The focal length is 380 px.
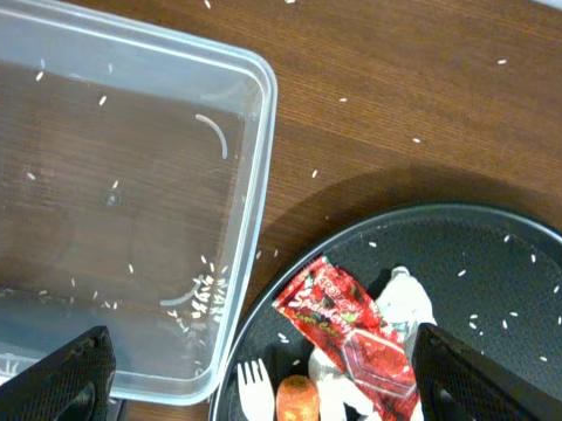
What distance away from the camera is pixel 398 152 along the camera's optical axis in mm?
309

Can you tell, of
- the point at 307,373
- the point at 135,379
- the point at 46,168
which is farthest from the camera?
the point at 307,373

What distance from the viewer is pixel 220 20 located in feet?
0.945

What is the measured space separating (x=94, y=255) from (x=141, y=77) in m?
0.134

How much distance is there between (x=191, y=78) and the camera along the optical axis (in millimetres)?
231

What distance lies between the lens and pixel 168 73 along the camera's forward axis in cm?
23.3

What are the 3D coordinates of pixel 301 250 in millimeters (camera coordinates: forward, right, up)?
(301, 16, -32)

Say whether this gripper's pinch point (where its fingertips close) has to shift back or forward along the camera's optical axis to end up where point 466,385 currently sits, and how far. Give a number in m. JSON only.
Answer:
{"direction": "back", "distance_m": 0.022}

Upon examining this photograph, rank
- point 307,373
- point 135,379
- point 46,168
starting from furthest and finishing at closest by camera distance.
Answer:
point 307,373
point 46,168
point 135,379

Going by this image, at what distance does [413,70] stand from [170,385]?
28.6cm

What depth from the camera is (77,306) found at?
276mm

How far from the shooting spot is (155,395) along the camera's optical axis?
0.190 metres

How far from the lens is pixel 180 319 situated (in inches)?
11.38

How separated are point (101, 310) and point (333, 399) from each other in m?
0.185

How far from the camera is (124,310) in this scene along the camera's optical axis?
283 mm

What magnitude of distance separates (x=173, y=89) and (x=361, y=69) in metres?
0.147

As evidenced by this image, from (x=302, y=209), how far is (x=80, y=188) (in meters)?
0.168

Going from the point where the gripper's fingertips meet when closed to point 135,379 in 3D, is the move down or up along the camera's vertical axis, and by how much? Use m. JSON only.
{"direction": "down", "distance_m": 0.055}

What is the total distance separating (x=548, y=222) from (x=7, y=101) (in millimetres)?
440

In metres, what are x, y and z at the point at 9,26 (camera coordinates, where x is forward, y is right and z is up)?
(0.217, -0.160, 0.109)

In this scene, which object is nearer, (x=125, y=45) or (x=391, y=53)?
(x=125, y=45)

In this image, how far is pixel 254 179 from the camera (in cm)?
20.4

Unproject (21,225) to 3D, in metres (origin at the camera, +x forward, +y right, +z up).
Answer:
(0.271, -0.191, -0.011)

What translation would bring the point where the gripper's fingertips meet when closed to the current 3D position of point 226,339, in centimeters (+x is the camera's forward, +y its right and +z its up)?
(10.7, -2.5, -3.5)

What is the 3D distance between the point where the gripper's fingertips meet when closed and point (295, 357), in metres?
0.220

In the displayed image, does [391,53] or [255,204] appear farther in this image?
[391,53]

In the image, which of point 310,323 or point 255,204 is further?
point 310,323
